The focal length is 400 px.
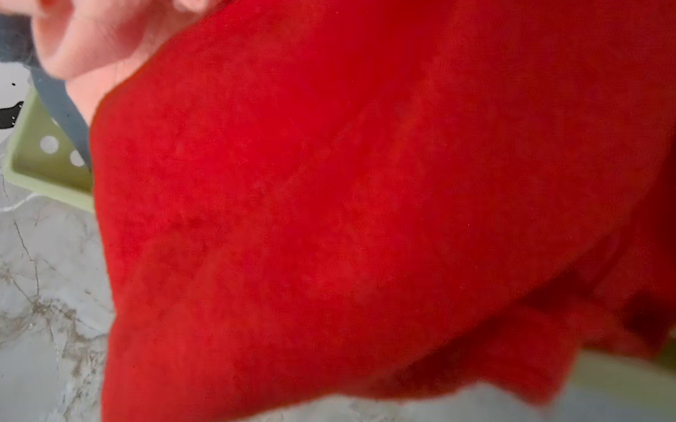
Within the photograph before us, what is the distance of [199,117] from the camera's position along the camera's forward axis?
3.14 inches

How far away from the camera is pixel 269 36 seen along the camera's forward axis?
0.249 feet

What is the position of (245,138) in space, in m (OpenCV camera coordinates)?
(-0.018, -0.013, 0.076)

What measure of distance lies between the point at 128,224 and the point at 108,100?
3.2cm

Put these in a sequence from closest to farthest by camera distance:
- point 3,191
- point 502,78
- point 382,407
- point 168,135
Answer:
point 502,78 < point 168,135 < point 382,407 < point 3,191

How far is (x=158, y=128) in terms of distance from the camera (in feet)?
0.28

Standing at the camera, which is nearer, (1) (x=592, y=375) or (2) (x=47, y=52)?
(1) (x=592, y=375)

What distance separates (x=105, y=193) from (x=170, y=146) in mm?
24

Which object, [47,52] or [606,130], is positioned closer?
[606,130]

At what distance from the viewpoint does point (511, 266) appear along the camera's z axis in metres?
0.06

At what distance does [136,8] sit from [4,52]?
8.3 cm

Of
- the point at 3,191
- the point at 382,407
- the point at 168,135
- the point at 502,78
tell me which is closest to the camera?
the point at 502,78

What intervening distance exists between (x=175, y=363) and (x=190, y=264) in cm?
1.8

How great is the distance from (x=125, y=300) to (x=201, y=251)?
0.02m

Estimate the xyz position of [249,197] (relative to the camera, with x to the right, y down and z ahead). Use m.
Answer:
(-0.017, -0.002, 0.076)

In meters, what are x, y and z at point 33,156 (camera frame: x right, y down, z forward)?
(-0.149, -0.025, 0.181)

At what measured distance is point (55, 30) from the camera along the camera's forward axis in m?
0.09

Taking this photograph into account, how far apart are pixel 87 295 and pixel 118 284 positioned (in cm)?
20.6

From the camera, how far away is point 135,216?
3.40 inches

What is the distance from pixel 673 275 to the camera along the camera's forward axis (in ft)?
0.26

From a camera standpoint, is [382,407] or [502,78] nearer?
[502,78]

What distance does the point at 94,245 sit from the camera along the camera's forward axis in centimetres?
26.4

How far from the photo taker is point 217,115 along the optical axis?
78mm
